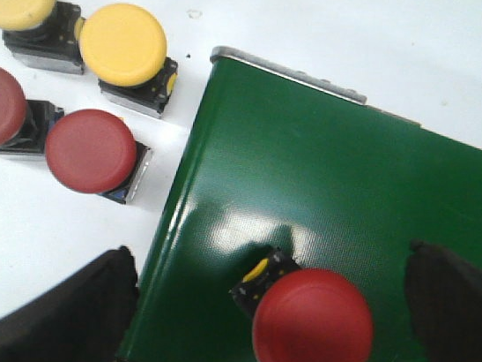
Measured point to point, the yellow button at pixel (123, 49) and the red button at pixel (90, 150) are 2 inches apart.
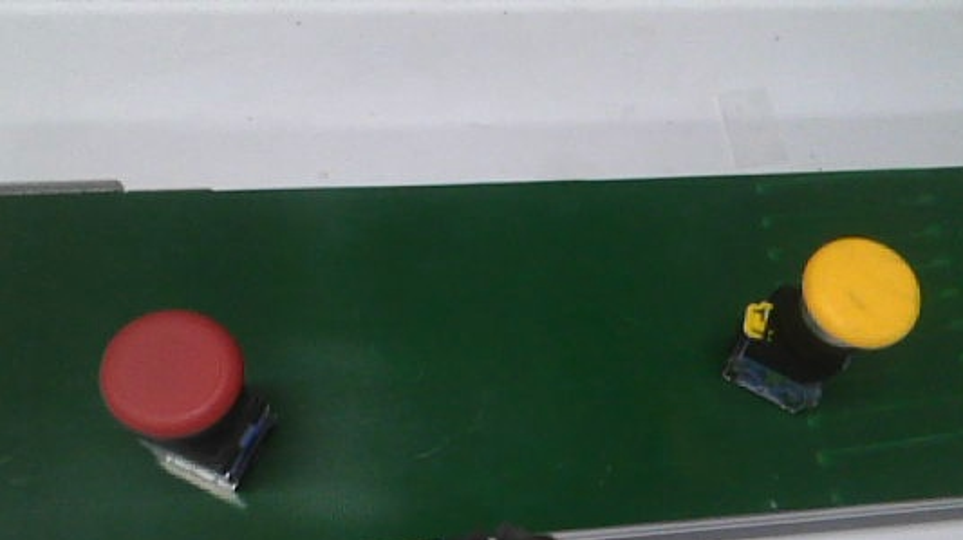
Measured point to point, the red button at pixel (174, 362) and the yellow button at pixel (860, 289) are 9 inches apart.
